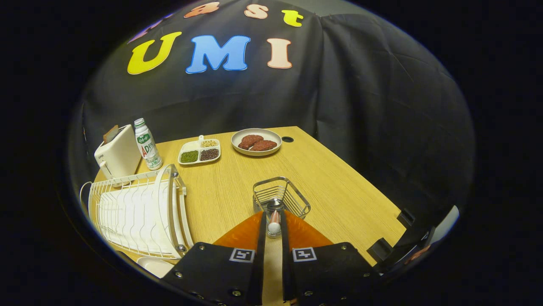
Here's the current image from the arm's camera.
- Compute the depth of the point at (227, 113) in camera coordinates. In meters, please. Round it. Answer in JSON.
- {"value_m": 0.72}
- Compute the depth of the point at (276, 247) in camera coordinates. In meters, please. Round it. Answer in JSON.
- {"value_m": 0.20}
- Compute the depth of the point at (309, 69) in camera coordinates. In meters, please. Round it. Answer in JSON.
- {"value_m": 0.76}
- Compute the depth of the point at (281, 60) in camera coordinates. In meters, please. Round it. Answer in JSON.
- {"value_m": 0.67}
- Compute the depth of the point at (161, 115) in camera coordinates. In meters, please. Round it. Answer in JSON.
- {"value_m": 0.51}
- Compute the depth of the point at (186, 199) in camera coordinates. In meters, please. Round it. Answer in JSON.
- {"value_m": 0.28}
